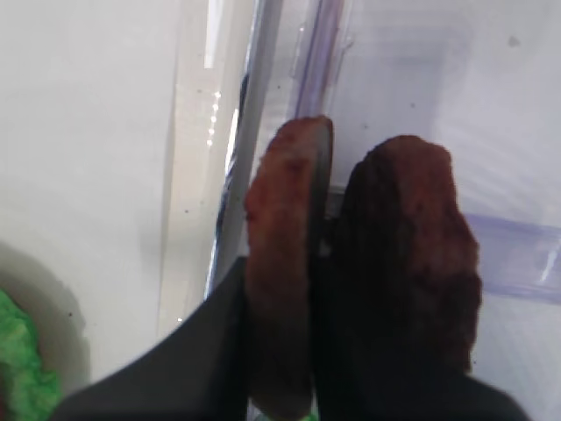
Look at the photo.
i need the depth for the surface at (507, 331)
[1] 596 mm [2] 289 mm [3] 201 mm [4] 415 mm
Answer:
3
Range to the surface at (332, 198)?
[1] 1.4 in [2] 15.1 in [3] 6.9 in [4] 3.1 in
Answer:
3
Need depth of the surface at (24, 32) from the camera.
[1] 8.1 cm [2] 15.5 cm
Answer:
2
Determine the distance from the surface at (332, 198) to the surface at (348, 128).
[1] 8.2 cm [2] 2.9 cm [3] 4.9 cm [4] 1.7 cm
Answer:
2
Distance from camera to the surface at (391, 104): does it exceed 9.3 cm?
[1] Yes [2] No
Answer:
1
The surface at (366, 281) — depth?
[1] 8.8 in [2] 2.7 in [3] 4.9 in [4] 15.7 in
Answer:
3
